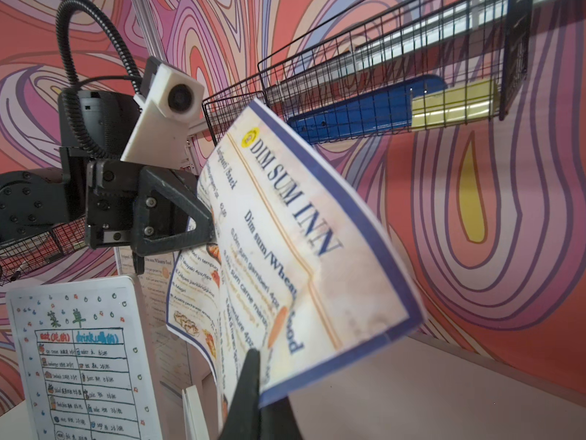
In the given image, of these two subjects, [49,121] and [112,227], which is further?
[49,121]

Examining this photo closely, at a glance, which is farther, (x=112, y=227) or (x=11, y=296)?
(x=11, y=296)

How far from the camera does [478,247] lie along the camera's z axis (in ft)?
1.35

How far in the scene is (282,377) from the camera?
0.07 meters

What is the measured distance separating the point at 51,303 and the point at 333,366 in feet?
1.27

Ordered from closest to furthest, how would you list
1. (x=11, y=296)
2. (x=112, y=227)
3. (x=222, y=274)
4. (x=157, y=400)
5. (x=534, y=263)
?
(x=222, y=274)
(x=112, y=227)
(x=157, y=400)
(x=11, y=296)
(x=534, y=263)

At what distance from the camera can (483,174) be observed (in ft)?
1.23

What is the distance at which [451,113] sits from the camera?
206 millimetres

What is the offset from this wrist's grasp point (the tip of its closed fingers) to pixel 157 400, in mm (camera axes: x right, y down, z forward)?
(-143, 141, 167)

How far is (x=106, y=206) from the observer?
0.613 ft

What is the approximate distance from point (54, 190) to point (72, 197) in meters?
0.01

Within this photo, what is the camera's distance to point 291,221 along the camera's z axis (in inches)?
3.67

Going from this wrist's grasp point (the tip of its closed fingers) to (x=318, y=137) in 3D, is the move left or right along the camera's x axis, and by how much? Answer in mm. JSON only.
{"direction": "right", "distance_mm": 39}

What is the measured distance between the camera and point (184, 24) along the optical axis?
62.9 cm

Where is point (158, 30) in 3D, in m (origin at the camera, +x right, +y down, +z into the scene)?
(-0.409, -0.534, 0.696)

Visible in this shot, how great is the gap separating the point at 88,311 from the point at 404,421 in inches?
17.36

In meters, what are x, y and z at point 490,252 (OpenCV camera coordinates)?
(0.287, 0.044, 0.401)

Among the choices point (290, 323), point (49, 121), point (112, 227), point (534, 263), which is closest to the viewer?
point (290, 323)

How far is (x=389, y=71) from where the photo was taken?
372 millimetres

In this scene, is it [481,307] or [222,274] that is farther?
[481,307]

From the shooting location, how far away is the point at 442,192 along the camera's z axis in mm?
414

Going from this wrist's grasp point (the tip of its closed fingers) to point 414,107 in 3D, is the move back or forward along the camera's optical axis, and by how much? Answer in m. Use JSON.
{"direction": "forward", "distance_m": 0.127}

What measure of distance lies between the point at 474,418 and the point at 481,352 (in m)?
0.13

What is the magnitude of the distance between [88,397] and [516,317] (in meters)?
0.60

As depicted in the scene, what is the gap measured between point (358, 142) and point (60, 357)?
548 millimetres

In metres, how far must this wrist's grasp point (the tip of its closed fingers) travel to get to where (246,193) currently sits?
0.07

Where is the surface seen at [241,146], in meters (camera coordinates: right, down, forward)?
(-0.029, -0.038, 0.132)
